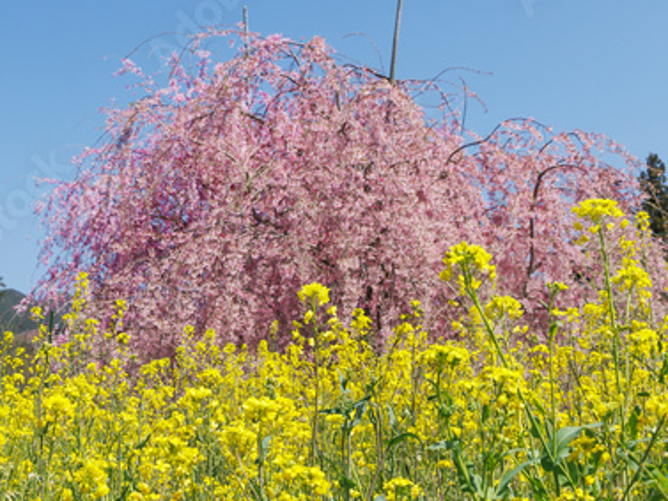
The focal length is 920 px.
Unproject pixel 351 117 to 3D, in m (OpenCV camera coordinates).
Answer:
(0.15, -1.40, 9.85)

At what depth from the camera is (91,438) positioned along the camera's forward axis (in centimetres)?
443

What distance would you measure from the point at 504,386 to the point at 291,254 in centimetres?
653

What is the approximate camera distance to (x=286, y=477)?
289 centimetres

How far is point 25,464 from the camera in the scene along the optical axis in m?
3.47

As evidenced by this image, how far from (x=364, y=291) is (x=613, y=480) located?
256 inches

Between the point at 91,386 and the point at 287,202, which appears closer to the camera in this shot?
the point at 91,386

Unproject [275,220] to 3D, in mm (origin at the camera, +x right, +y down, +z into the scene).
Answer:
(-615, -306, 9378)

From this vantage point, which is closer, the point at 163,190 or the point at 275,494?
the point at 275,494

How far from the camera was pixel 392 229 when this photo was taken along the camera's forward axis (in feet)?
30.7

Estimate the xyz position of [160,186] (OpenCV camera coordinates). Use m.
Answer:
(-1.87, -0.68, 9.76)

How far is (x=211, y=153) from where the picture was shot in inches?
370

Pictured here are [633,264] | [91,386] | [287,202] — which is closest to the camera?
[633,264]

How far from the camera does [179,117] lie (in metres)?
9.71

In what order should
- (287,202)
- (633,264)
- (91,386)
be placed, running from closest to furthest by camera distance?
(633,264), (91,386), (287,202)

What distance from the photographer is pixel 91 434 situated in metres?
4.51

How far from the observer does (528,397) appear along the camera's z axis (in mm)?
2347

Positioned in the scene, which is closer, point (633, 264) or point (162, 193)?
point (633, 264)

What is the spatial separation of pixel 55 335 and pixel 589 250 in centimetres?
612

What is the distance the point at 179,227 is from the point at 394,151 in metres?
2.34

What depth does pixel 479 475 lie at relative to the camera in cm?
282

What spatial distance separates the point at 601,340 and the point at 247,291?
5954 mm

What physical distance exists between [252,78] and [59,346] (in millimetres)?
6037
